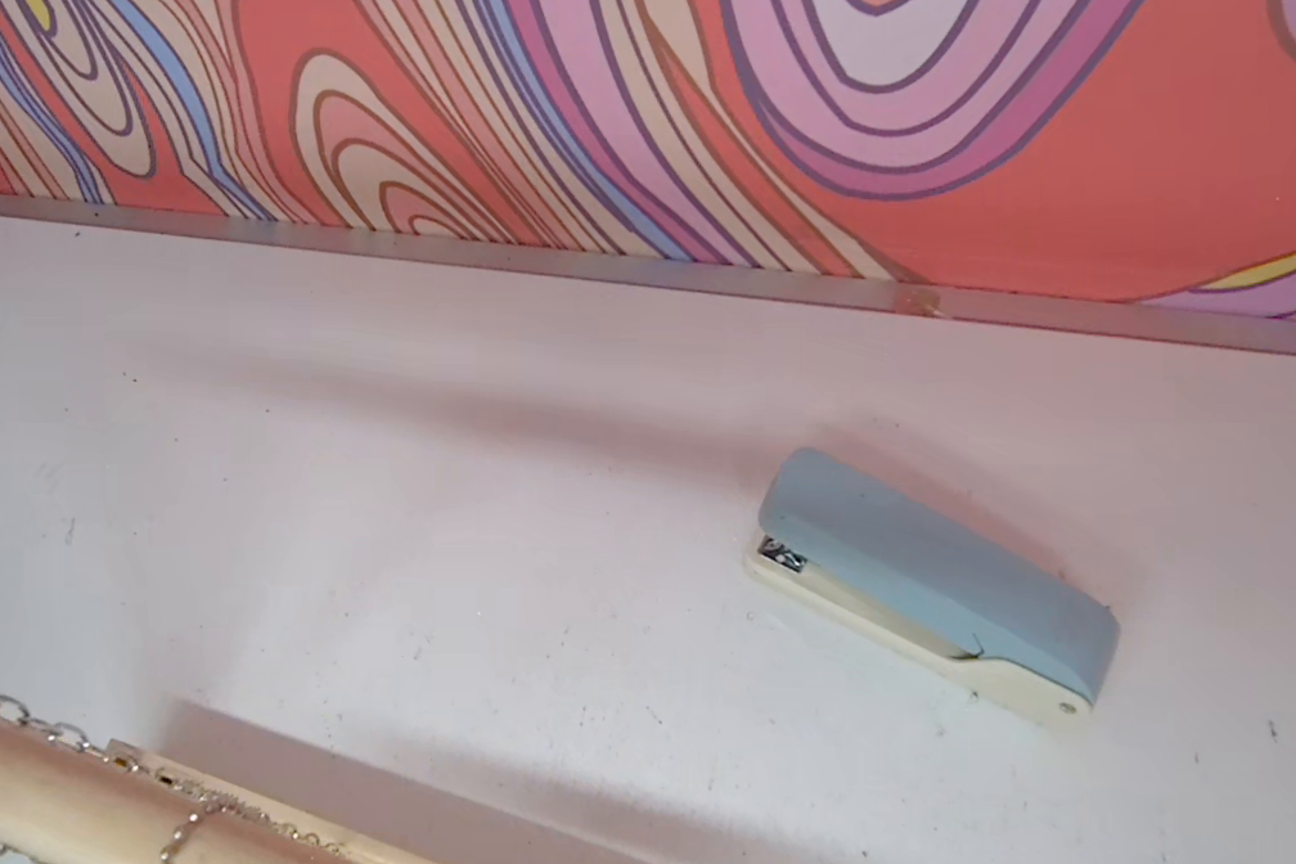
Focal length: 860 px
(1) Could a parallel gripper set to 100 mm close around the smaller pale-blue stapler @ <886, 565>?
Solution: Yes.
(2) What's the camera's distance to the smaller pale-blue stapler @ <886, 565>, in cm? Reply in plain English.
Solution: The camera sees the smaller pale-blue stapler @ <886, 565> at a depth of 34.9 cm.
